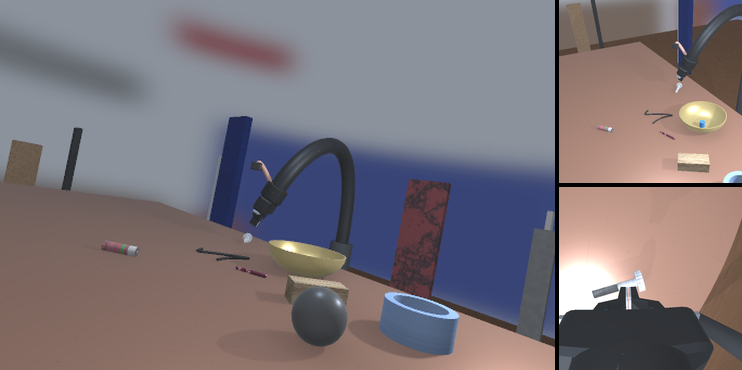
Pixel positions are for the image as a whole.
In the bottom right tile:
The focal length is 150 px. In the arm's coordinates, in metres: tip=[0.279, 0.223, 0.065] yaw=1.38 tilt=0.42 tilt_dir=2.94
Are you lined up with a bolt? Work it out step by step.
Bolt: pixel (624, 283)
Spot straight below the gripper: (628, 291)
Error right in the image ≈ -0.004 m
Error up in the image ≈ 0.011 m
Image right, in the arm's axes = (cos(yaw), sin(yaw)) = (cos(1.38), sin(1.38)) = (0.190, 0.982)
Image up, in the arm's axes = (-sin(yaw), cos(yaw)) = (-0.982, 0.190)
Move = error right * image right + error up * image up = -0.004 * (0.190, 0.982) + 0.011 * (-0.982, 0.190) = (-0.012, -0.002) m
New position = tip + move = (0.279, 0.223) + (-0.012, -0.002) = (0.267, 0.221) m
Length of the move = sqrt((-0.012)^2 + (-0.002)^2) = 0.012 m
Lined up (within 0.02 m)? 0.012 < 0.02, so yes
